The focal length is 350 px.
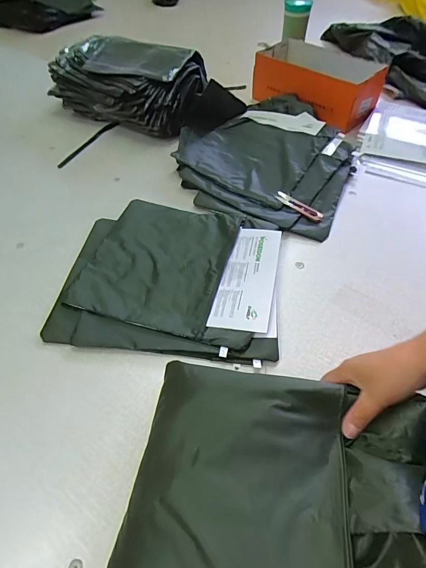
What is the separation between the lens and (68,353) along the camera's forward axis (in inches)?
19.62

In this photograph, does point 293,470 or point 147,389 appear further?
point 147,389

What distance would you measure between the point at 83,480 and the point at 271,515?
218 millimetres

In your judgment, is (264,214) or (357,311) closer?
(357,311)

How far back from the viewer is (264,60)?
2.892 ft

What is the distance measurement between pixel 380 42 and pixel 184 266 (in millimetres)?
1200

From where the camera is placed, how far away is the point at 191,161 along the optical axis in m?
0.745

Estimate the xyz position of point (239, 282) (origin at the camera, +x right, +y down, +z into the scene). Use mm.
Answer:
(42, -2, 562)

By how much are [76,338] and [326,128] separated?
0.692 metres

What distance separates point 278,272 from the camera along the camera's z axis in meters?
0.586

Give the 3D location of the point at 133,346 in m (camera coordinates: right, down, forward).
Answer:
(-0.112, 0.090, 0.498)

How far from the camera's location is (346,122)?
3.074 ft

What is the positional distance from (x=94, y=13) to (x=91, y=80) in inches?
30.96

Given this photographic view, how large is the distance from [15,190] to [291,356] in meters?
0.626

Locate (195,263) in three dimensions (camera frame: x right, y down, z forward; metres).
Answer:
(-0.030, -0.036, 0.596)

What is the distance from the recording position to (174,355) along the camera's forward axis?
491 mm

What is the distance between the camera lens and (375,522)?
29.4cm

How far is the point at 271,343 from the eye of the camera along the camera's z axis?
1.621 ft

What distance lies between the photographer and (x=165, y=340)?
0.502 m

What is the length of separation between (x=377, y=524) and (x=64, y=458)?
0.336m

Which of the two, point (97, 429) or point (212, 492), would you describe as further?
point (97, 429)

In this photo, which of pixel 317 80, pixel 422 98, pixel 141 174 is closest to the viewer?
pixel 141 174

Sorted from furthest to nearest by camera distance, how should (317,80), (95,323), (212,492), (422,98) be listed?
(422,98) > (317,80) > (95,323) > (212,492)
